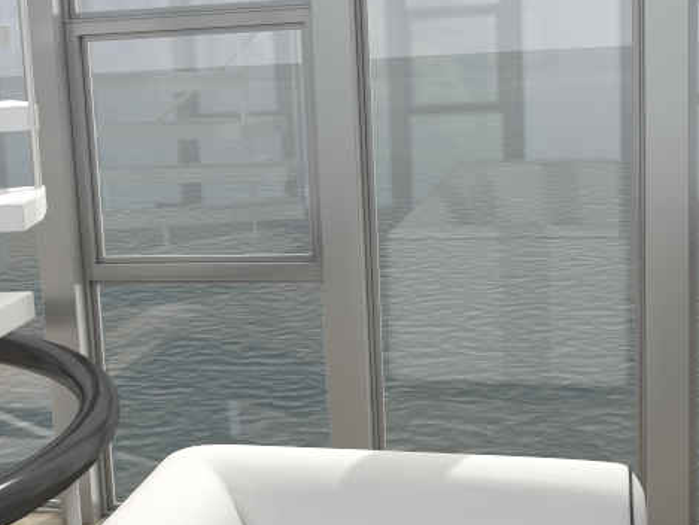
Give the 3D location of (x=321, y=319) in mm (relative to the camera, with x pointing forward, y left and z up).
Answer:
(4077, 89, -176)

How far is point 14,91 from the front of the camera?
4.13m

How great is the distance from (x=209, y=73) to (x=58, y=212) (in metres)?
0.64

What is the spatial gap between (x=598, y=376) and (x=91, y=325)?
158 cm

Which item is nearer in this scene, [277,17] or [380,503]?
[380,503]

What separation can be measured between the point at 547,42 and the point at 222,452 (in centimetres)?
173

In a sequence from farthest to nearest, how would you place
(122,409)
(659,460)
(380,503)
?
1. (122,409)
2. (659,460)
3. (380,503)

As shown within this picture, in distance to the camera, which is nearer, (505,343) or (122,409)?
(505,343)

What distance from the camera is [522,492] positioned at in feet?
8.09

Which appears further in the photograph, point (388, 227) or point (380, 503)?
point (388, 227)

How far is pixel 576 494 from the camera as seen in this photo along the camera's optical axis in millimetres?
2451

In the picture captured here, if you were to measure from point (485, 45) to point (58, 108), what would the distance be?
1.29m

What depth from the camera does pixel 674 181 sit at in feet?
12.1

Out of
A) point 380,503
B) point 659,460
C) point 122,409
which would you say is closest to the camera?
point 380,503

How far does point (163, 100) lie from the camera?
405cm

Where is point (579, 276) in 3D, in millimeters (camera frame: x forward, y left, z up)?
(3907, -662, -41)

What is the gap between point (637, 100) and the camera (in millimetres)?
3781

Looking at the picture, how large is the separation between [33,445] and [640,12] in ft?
7.70

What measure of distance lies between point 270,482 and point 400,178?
1.58 meters

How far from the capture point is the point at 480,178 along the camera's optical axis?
3.91 meters

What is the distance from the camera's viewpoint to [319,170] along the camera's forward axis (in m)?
3.87

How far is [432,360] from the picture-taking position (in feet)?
13.2

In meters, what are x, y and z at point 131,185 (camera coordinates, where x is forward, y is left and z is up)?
(4.12, 0.68, 0.24)
